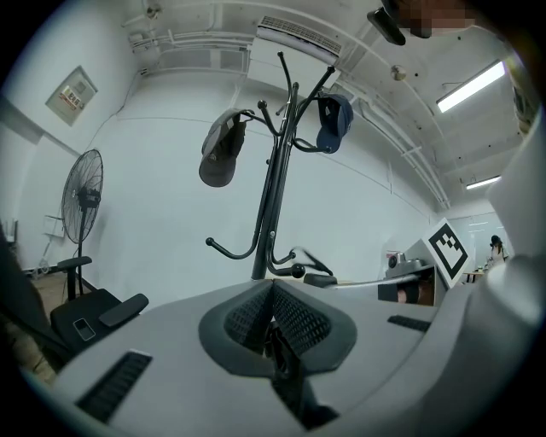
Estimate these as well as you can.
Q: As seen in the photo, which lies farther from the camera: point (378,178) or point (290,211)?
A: point (378,178)
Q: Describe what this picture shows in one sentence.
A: A wide-angle view from a gripper shows a white-walled room with a dark coat rack holding two caps, a black fan and chair on the left, and a black-and-white marker board on the right.
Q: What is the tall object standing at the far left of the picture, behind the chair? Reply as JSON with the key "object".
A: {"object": "fan"}
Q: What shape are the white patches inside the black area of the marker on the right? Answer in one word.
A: Squares
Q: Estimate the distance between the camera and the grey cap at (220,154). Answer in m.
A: about 0.40 metres
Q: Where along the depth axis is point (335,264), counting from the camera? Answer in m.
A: about 1.33 metres
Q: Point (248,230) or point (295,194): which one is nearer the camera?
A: point (248,230)
